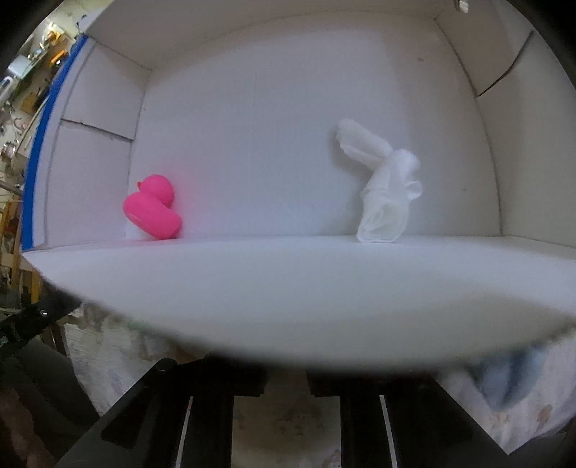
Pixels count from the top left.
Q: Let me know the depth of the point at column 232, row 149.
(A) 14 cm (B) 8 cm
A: A
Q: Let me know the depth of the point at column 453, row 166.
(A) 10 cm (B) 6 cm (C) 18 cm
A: A
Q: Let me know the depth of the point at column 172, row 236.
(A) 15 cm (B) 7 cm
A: A
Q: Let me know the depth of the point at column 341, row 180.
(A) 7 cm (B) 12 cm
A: B
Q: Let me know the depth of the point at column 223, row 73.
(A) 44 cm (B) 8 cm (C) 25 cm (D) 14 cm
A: D
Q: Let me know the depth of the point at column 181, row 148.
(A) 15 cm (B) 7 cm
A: A
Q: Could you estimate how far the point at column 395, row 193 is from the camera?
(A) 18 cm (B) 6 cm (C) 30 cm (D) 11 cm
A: D
